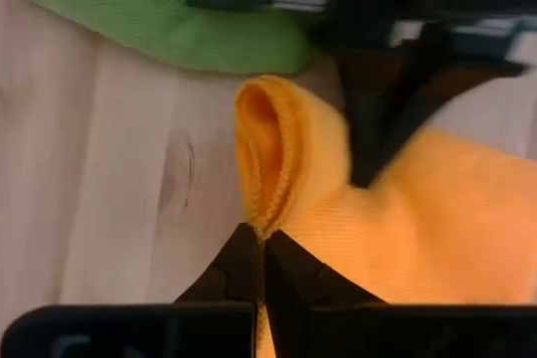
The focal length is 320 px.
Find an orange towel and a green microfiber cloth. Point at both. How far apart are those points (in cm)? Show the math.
Orange towel: pixel (437, 238), depth ≈ 17.4 cm
Green microfiber cloth: pixel (207, 40), depth ≈ 15.8 cm
Offset across the image ≈ 15.9 cm
Depth offset = 17.4 - 15.8 = 1.6 cm
Straight-line distance = √(offset across the image² + depth offset²) = √(15.9² + 1.6²) = 16.0 cm
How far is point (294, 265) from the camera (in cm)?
7.5
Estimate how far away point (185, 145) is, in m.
0.170
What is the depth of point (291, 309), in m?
0.070
